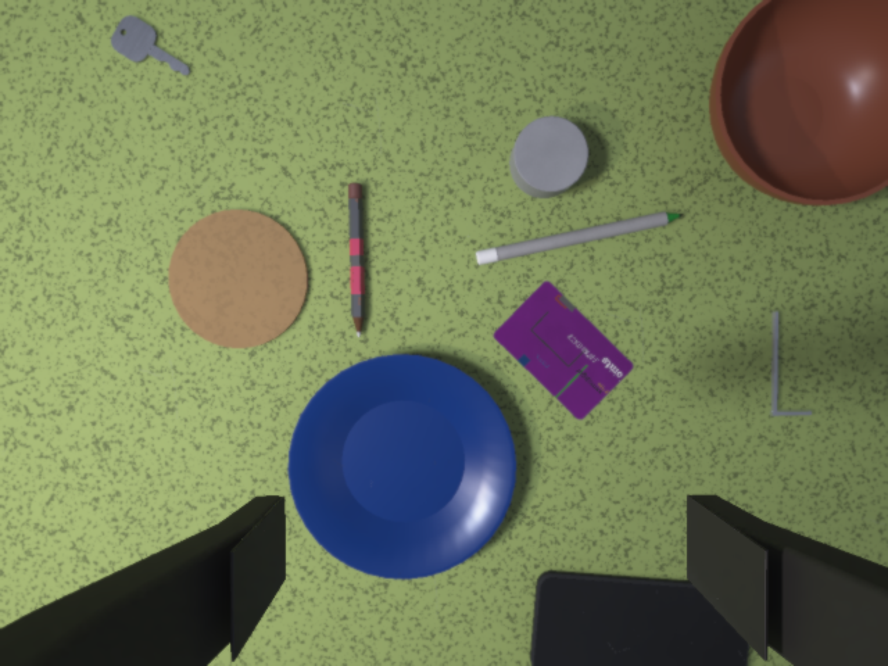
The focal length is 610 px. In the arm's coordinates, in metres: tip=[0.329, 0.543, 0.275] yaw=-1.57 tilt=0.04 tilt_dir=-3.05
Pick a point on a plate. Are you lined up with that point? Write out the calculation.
Plate: pixel (401, 466)
Spot straight below the gripper: (459, 390)
Gap right in the picture ≈ -0.040 m
Gap up in the picture ≈ -0.055 m
Picture right, in the arm's axes = (cos(yaw), sin(yaw)) = (cos(-1.57), sin(-1.57)) = (0.001, -1.000)
Picture up, in the arm's axes = (-sin(yaw), cos(yaw)) = (1.000, 0.001)
Move = gap right * picture right + gap up * picture up = -0.040 * (0.001, -1.000) + (-0.055) * (1.000, 0.001) = (-0.055, 0.040) m
Goal = tip + move = (0.329, 0.543) + (-0.055, 0.040) = (0.274, 0.583) m
Distance to move = sqrt((-0.055)^2 + 0.040^2) = 0.068 m
Lined up (within 0.02 m)? 0.068 >= 0.02, so no
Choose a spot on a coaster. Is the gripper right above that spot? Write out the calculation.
Coaster: pixel (237, 279)
Spot straight below the gripper: (459, 390)
Gap right in the picture ≈ -0.151 m
Gap up in the picture ≈ 0.073 m
Picture right, in the arm's axes = (cos(yaw), sin(yaw)) = (cos(-1.57), sin(-1.57)) = (0.001, -1.000)
Picture up, in the arm's axes = (-sin(yaw), cos(yaw)) = (1.000, 0.001)
Move = gap right * picture right + gap up * picture up = -0.151 * (0.001, -1.000) + 0.073 * (1.000, 0.001) = (0.073, 0.151) m
Goal = tip + move = (0.329, 0.543) + (0.073, 0.151) = (0.402, 0.694) m
Distance to move = sqrt(0.073^2 + 0.151^2) = 0.168 m
Lined up (within 0.02 m)? 0.168 >= 0.02, so no
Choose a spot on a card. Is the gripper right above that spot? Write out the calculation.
Card: pixel (564, 350)
Spot straight below the gripper: (459, 390)
Gap right in the picture ≈ 0.072 m
Gap up in the picture ≈ 0.025 m
Picture right, in the arm's axes = (cos(yaw), sin(yaw)) = (cos(-1.57), sin(-1.57)) = (0.001, -1.000)
Picture up, in the arm's axes = (-sin(yaw), cos(yaw)) = (1.000, 0.001)
Move = gap right * picture right + gap up * picture up = 0.072 * (0.001, -1.000) + 0.025 * (1.000, 0.001) = (0.025, -0.072) m
Goal = tip + move = (0.329, 0.543) + (0.025, -0.072) = (0.354, 0.471) m
Distance to move = sqrt(0.025^2 + (-0.072)^2) = 0.076 m
Lined up (within 0.02 m)? 0.076 >= 0.02, so no
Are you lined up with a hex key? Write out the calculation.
Hex key: pixel (774, 375)
Spot straight below the gripper: (459, 390)
Gap right in the picture ≈ 0.216 m
Gap up in the picture ≈ 0.009 m
Picture right, in the arm's axes = (cos(yaw), sin(yaw)) = (cos(-1.57), sin(-1.57)) = (0.001, -1.000)
Picture up, in the arm's axes = (-sin(yaw), cos(yaw)) = (1.000, 0.001)
Move = gap right * picture right + gap up * picture up = 0.216 * (0.001, -1.000) + 0.009 * (1.000, 0.001) = (0.009, -0.216) m
Goal = tip + move = (0.329, 0.543) + (0.009, -0.216) = (0.338, 0.327) m
Distance to move = sqrt(0.009^2 + (-0.216)^2) = 0.216 m
Lined up (within 0.02 m)? 0.216 >= 0.02, so no
